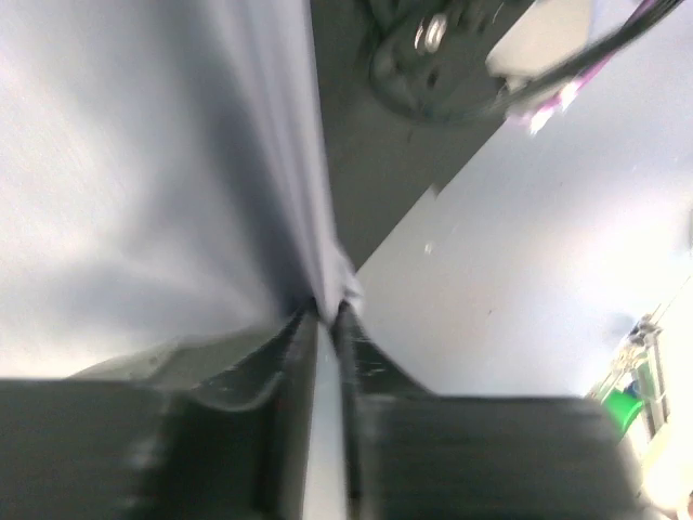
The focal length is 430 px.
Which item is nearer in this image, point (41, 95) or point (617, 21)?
point (41, 95)

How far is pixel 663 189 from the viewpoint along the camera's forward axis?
0.41 meters

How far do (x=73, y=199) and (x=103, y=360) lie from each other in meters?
0.07

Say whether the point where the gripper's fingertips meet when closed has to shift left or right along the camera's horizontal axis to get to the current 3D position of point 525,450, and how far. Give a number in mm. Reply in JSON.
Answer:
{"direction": "right", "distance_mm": 19}

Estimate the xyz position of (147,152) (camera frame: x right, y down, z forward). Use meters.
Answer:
(-0.073, -0.041, 0.156)

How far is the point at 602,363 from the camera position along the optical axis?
18.83 inches

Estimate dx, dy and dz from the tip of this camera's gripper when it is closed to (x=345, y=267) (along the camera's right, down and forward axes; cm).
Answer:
(0.6, -1.5, 7.6)

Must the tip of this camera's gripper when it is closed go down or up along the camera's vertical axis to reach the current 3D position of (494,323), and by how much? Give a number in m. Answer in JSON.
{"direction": "down", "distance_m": 0.029}

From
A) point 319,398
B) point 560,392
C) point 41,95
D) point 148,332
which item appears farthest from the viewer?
point 560,392

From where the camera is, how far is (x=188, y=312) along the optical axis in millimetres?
185

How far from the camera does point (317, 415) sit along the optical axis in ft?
0.81

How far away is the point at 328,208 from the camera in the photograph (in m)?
0.21

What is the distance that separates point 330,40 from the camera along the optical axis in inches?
7.09

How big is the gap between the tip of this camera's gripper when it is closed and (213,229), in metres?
0.07

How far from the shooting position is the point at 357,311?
24.1 cm

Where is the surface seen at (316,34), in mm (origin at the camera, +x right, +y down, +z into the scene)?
(-12, -96, 176)

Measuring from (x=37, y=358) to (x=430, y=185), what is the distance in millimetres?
199

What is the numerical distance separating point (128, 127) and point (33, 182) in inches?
1.43

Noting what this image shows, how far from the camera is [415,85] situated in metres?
0.20

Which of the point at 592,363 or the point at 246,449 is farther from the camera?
the point at 592,363

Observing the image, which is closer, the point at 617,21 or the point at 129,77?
the point at 129,77

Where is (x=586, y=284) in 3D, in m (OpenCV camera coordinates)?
(0.223, 0.020, 0.388)

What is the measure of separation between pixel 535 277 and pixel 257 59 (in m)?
0.27

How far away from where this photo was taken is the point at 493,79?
22.7 cm

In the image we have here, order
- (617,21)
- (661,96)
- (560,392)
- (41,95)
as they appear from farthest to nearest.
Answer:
1. (560,392)
2. (661,96)
3. (617,21)
4. (41,95)

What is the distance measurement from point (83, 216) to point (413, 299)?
181 millimetres

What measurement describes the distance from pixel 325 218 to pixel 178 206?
6.9 centimetres
